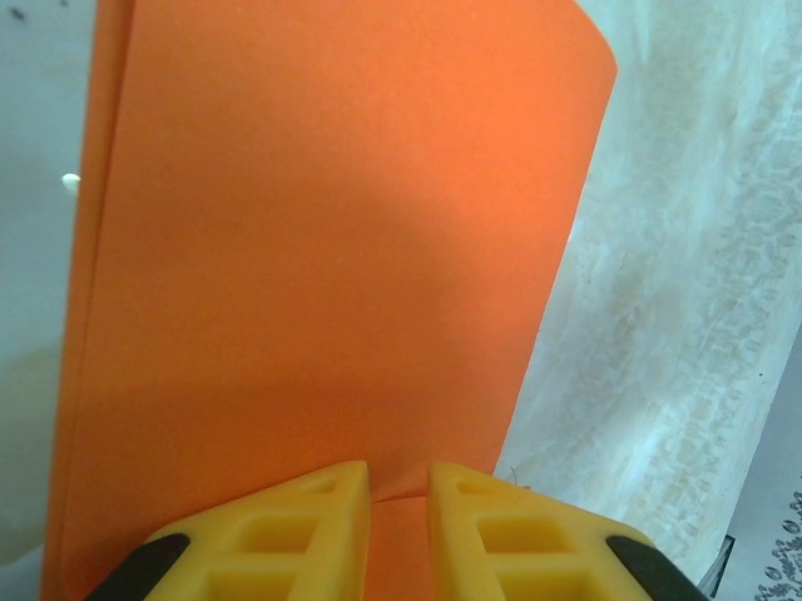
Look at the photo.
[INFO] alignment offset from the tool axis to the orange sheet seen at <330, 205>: left by 10 millimetres, up by 53 millimetres
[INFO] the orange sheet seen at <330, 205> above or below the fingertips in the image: above
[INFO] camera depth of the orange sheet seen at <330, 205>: 72 millimetres
